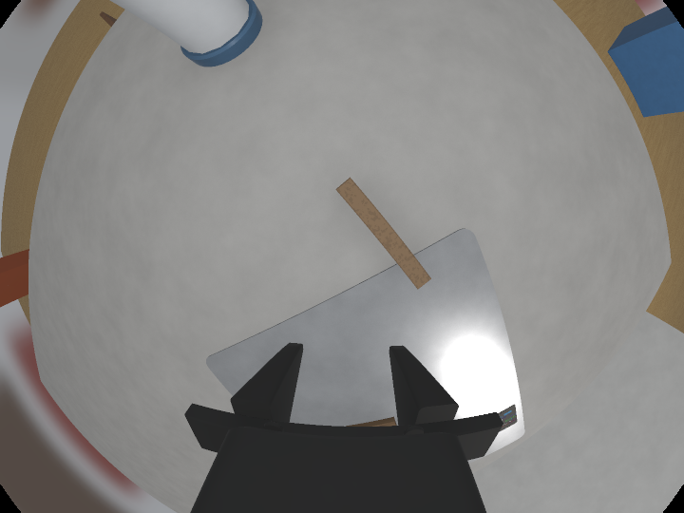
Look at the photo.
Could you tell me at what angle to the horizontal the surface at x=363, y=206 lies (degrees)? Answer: 0
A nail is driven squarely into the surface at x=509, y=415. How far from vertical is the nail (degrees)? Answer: 0
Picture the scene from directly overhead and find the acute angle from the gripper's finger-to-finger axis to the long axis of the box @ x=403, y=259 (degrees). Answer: 49
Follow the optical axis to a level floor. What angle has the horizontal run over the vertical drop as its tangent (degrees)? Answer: 14
